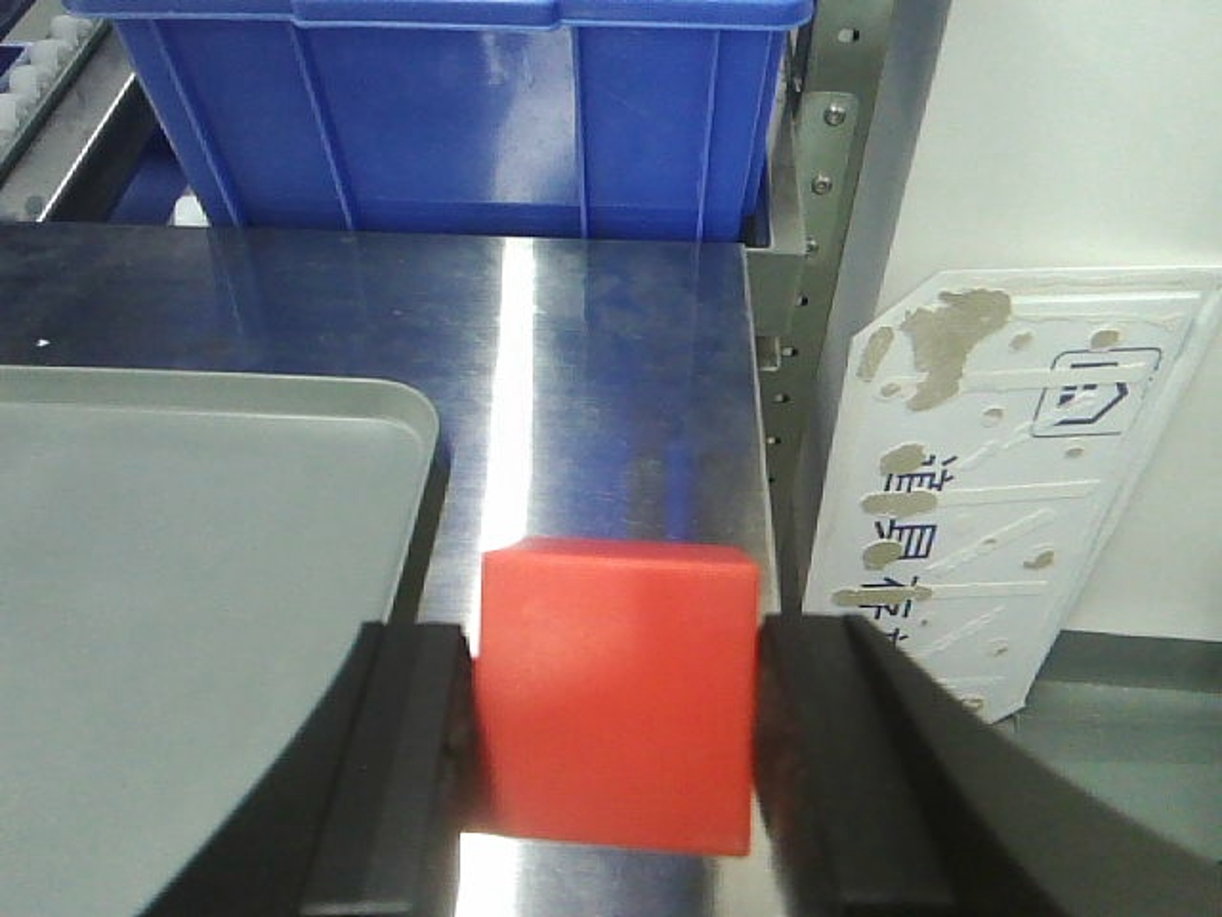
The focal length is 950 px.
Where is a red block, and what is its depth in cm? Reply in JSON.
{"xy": [617, 644], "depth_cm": 10.9}
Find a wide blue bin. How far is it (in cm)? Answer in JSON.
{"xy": [608, 119], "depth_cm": 50.2}
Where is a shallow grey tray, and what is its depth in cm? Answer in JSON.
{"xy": [205, 530], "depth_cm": 37.1}
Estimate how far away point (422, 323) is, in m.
0.484
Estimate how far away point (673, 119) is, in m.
0.501
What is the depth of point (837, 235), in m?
0.687
